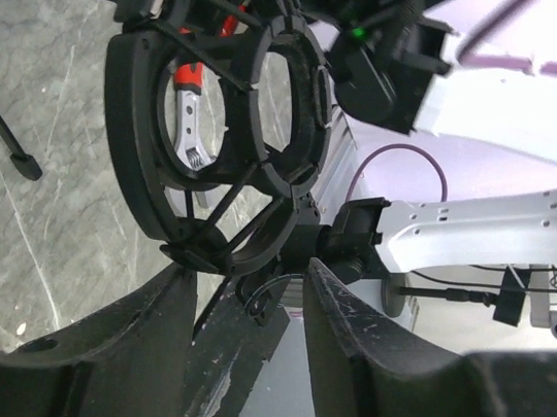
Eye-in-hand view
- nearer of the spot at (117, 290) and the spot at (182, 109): spot at (117, 290)
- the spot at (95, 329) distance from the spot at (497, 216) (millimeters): 394
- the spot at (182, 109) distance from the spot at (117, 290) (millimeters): 178
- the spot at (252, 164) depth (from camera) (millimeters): 140
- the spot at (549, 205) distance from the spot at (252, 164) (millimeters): 340
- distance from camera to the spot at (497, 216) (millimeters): 401
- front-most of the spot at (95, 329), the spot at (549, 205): spot at (95, 329)
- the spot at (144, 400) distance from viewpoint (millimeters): 81
